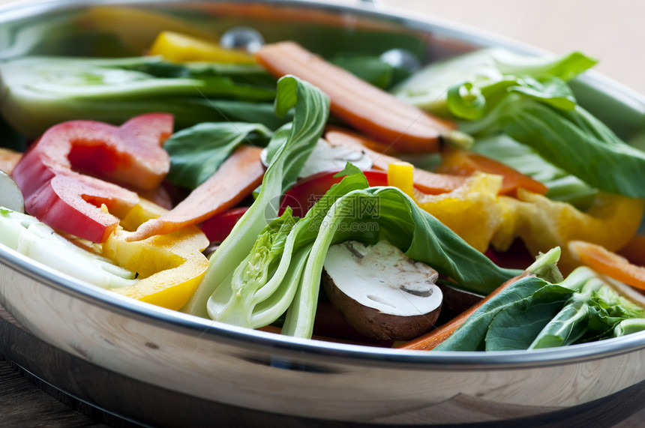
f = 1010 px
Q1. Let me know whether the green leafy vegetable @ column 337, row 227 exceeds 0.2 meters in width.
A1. nope

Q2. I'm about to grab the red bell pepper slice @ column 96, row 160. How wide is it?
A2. roughly 0.048 meters

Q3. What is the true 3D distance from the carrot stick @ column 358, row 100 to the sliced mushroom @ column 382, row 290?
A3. roughly 0.160 meters

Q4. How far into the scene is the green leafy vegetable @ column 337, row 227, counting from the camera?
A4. roughly 0.377 meters

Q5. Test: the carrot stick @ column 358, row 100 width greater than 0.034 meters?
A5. nope

